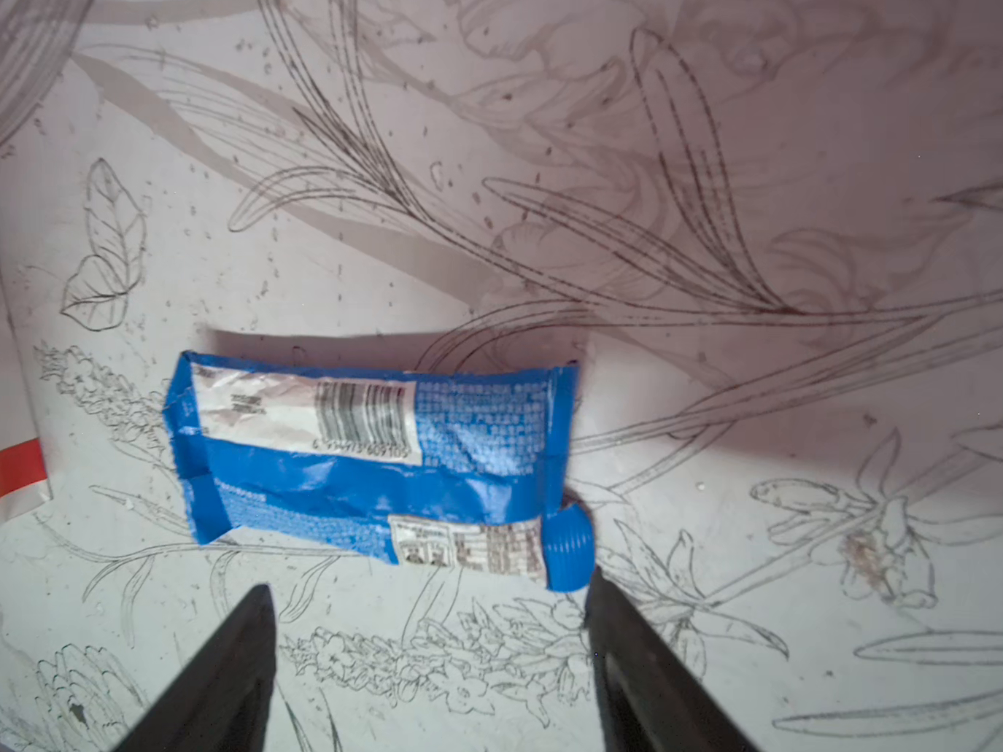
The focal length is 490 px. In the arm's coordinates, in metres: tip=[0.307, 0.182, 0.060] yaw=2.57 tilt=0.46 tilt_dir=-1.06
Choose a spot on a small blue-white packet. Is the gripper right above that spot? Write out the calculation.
Small blue-white packet: at (378, 459)
Spot straight below the gripper: (478, 509)
Gap right in the picture ≈ -0.028 m
Gap up in the picture ≈ 0.007 m
Picture right, in the arm's axes = (cos(yaw), sin(yaw)) = (cos(2.57), sin(2.57)) = (-0.841, 0.541)
Picture up, in the arm's axes = (-sin(yaw), cos(yaw)) = (-0.541, -0.841)
Move = gap right * picture right + gap up * picture up = -0.028 * (-0.841, 0.541) + 0.007 * (-0.541, -0.841) = (0.020, -0.021) m
Target = tip + move = (0.307, 0.182) + (0.020, -0.021) = (0.327, 0.161) m
Length of the move = sqrt(0.020^2 + (-0.021)^2) = 0.029 m
Lined up (within 0.02 m)? 0.029 >= 0.02, so no
